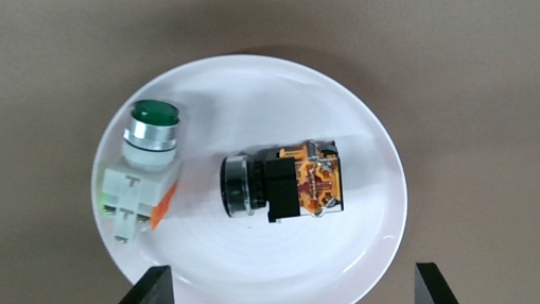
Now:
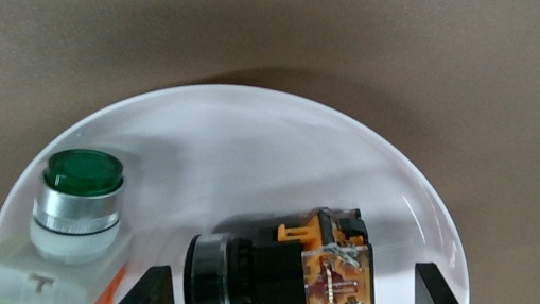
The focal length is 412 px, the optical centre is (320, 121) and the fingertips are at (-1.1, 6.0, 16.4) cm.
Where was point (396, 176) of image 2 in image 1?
[359, 118]
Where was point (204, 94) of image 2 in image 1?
[231, 62]
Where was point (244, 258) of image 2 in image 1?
[258, 169]
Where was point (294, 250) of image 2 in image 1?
[290, 162]
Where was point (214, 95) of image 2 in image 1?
[238, 62]
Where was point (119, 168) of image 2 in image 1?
[176, 111]
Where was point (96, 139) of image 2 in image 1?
[160, 94]
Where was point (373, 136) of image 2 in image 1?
[342, 90]
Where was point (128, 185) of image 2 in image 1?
[181, 123]
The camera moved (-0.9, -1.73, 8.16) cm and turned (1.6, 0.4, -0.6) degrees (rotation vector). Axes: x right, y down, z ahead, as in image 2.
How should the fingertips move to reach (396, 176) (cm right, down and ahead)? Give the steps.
In image 1: (359, 118)
Lens distortion: small
Without the rotation = (359, 118) rotated by (-1.6, -0.4, 0.6) degrees = (356, 130)
Disparity in y = 130 - 176 = -46 px
Pixels from centre = 130 - 121 = 9 px
Depth = (focal length · move down - pixels from centre · move ahead) / disparity = (412 · (-1.73) - 9 · 8.16) / (-46) = (-712.76 - 73.44) / (-46) = -786.2 / (-46) = 17.1 cm
Right of the camera = (x - centre x) · depth / focal length = (396 - 320) · 17.1 / 412 = 3.2 cm
Down from the camera = (y - centre y) · depth / focal length = (176 - 121) · 17.1 / 412 = 2.3 cm
From the fingertips = (right, down, depth) - fingertips = (3.2, 2.3, 17.1) - (-1.1, 6.0, 16.4) = (4.3, -3.7, 0.7) cm
Between the fingers? no
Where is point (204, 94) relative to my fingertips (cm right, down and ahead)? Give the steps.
In image 1: (231, 62)
Lens distortion: small
Without the rotation = (231, 62) rotated by (-1.6, -0.4, 0.6) degrees = (229, 73)
Disparity in x = 229 - 204 = 25 px
Pixels from centre = 229 - 320 = -91 px
Depth = (focal length · move right - pixels from centre · move ahead) / disparity = (412 · (-0.9) - (-91) · 8.16) / 25 = (-370.8 - (-742.56)) / 25 = 371.76 / 25 = 14.9 cm
Right of the camera = (x - centre x) · depth / focal length = (204 - 320) · 14.9 / 412 = -4.2 cm
Down from the camera = (y - centre y) · depth / focal length = (94 - 121) · 14.9 / 412 = -1.0 cm
From the fingertips = (right, down, depth) - fingertips = (-4.2, -1.0, 14.9) - (-1.1, 6.0, 16.4) = (-3.1, -7.0, -1.5) cm
Between the fingers? no
